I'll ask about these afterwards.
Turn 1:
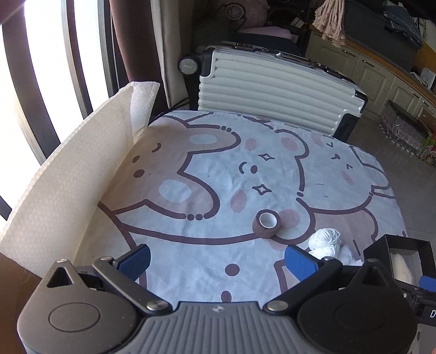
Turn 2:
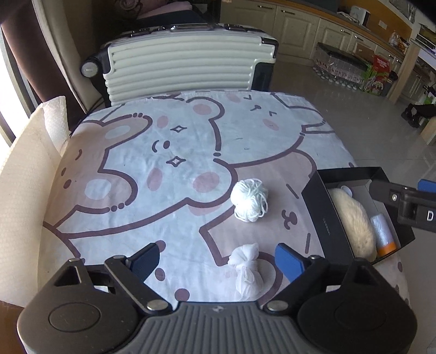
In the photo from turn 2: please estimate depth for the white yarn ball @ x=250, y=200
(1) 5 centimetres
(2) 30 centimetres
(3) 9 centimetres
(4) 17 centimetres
2
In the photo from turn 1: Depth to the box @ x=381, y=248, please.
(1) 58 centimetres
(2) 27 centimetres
2
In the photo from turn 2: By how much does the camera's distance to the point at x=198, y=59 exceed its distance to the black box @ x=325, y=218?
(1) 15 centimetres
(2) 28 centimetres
1
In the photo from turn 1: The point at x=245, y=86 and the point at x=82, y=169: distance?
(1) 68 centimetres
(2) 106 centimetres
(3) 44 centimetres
3
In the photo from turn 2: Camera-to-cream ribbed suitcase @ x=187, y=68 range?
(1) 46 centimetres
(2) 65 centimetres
1
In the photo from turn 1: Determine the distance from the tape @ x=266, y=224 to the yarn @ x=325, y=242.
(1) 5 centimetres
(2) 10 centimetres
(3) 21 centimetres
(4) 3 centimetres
2
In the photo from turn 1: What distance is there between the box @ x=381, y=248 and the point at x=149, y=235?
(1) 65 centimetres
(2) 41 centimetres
2
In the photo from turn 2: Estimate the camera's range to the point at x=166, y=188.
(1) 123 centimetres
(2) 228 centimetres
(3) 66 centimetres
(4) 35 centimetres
4
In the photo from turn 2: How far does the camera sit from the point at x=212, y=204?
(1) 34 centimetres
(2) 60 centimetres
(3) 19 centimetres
1
